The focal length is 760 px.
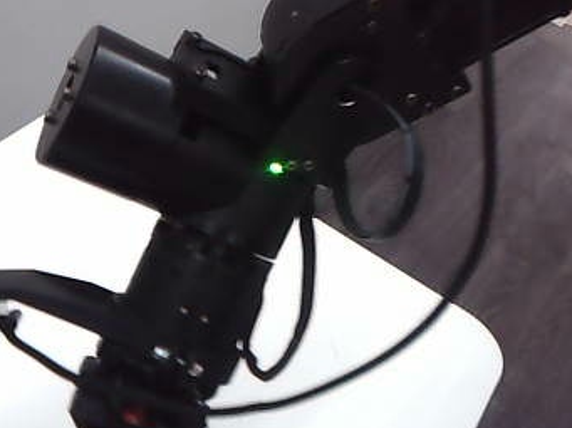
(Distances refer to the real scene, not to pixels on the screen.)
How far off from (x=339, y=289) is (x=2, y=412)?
0.29 metres

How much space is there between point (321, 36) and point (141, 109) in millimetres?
74

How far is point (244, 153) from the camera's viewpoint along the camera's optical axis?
30.5cm

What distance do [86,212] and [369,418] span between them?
0.28 meters

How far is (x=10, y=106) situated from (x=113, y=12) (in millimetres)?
217

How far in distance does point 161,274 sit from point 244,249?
36 mm

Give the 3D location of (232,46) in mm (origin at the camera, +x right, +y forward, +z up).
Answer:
(-110, 1550, 344)

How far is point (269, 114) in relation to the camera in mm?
302

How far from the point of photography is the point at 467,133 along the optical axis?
91.89 inches

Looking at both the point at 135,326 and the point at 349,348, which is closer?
the point at 135,326

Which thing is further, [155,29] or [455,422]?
[155,29]

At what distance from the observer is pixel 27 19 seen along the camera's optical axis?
1.04m

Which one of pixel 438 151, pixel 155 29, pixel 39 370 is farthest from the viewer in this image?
pixel 438 151

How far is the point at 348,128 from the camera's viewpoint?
29.5cm

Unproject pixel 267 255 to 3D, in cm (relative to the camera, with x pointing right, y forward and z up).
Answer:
(-0.8, 32.3, -1.8)

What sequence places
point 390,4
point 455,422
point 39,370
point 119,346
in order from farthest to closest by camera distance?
1. point 455,422
2. point 39,370
3. point 119,346
4. point 390,4

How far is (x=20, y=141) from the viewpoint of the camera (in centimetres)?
67.1

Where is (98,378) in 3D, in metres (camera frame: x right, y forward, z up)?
(-0.076, 0.307, -0.067)

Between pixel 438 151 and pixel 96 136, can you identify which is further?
pixel 438 151

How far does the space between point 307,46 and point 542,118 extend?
2.42m

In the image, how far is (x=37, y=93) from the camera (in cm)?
114.7

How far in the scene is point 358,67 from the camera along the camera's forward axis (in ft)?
0.94

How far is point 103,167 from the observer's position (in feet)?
0.97
